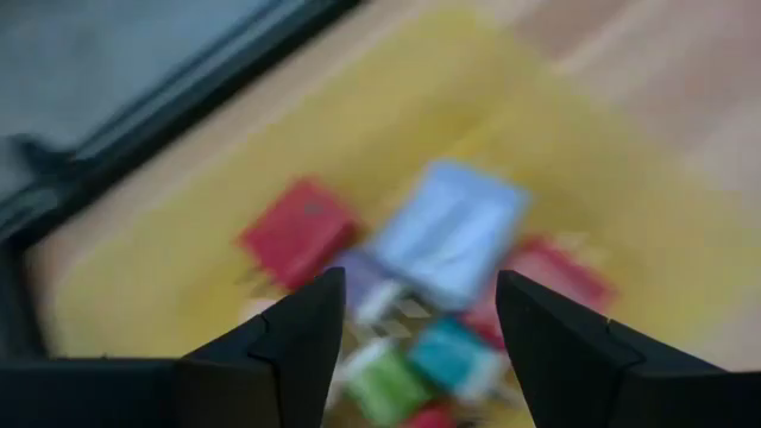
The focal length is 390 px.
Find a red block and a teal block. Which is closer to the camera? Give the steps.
Red block: pixel (299, 232), depth ≈ 21.1 cm
Teal block: pixel (451, 352), depth ≈ 17.2 cm
Comparison: 17.2 < 21.1
Closer: teal block
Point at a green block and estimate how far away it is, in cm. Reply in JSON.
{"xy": [387, 386], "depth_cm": 17.2}
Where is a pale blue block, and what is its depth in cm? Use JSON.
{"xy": [451, 232], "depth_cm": 16.6}
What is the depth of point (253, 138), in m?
0.278
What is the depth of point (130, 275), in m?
0.256
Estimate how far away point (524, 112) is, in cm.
24.2
